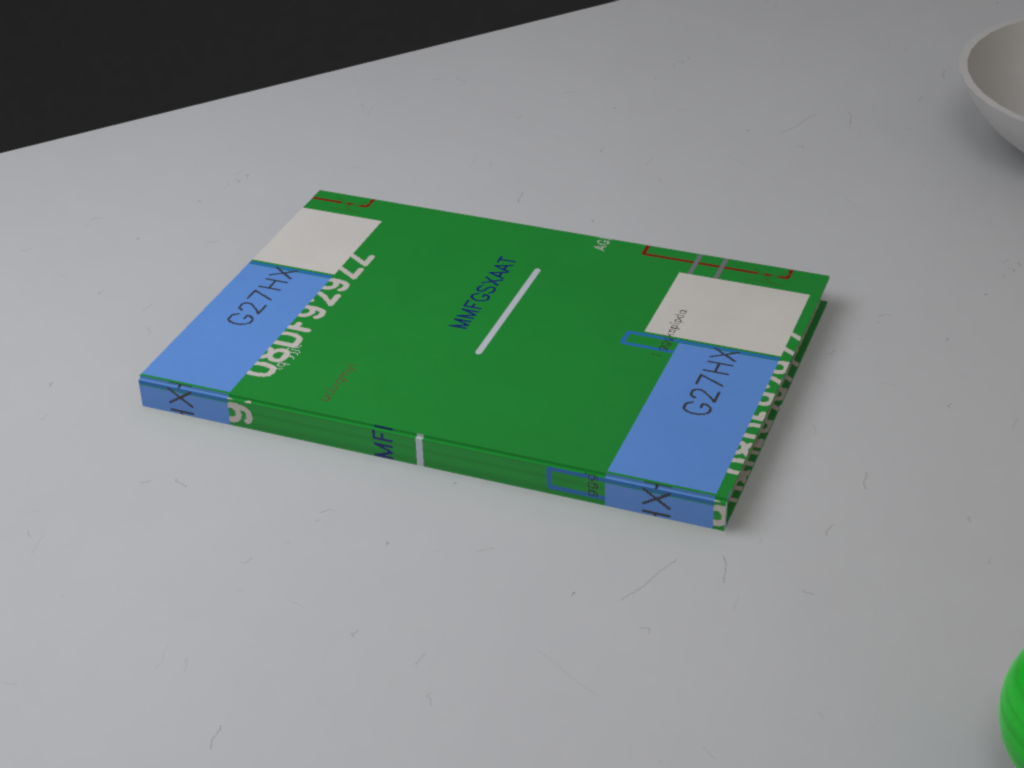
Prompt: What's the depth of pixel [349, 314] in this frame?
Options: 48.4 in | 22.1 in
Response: 22.1 in

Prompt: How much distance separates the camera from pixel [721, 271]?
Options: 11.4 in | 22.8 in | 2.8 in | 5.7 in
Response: 22.8 in

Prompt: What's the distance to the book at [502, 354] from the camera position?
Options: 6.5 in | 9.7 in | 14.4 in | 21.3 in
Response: 21.3 in

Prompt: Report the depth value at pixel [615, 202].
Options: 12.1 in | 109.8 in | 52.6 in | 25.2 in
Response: 25.2 in

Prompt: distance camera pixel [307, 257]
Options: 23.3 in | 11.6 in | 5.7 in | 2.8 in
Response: 23.3 in

